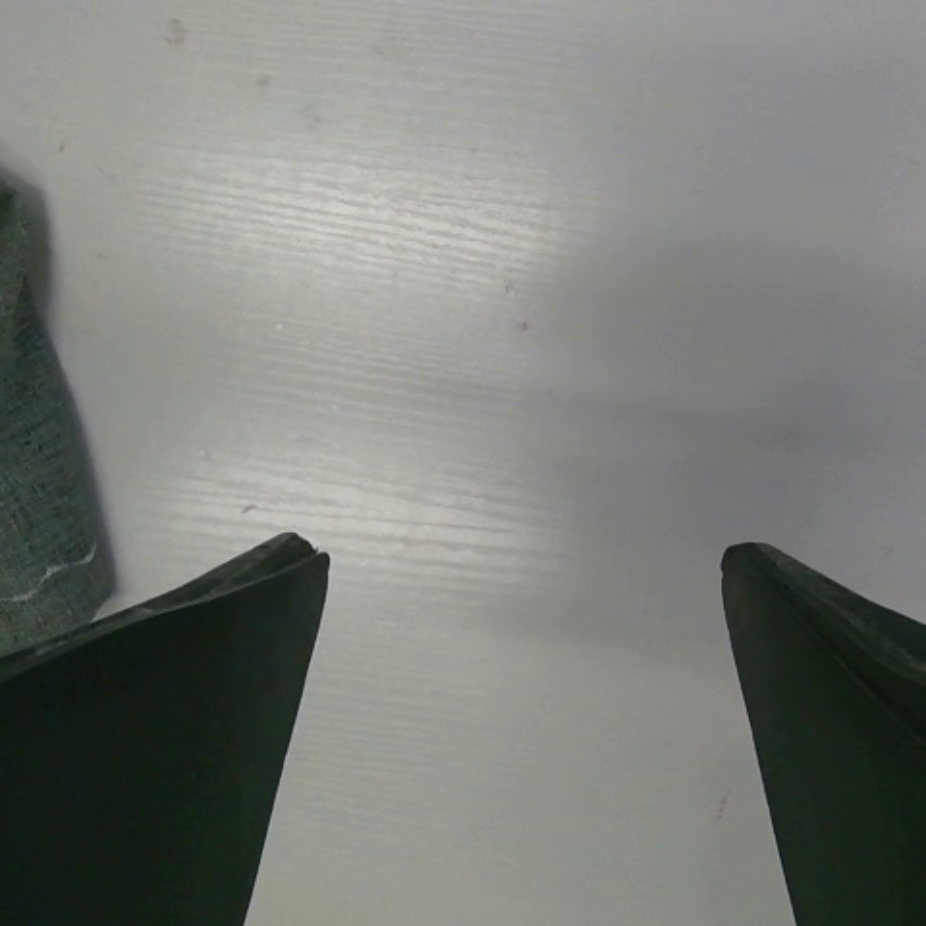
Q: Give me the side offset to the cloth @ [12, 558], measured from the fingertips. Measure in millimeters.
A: left by 170 millimeters
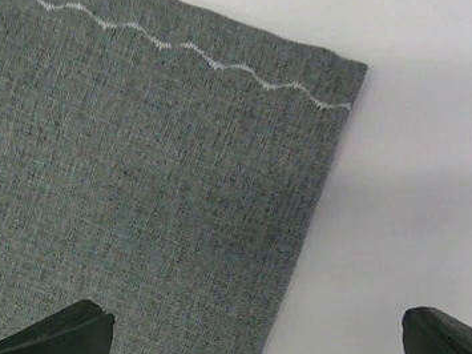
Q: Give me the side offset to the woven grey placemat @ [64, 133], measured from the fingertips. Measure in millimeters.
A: left by 81 millimeters
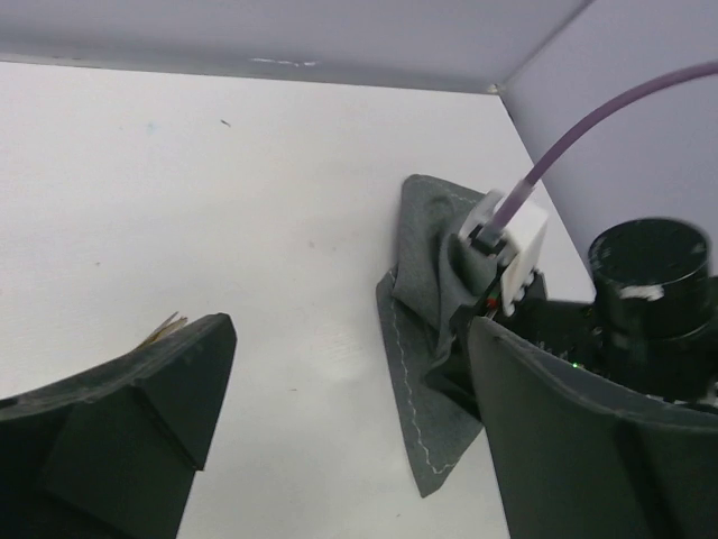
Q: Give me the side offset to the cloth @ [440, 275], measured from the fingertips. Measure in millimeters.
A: right by 109 millimeters
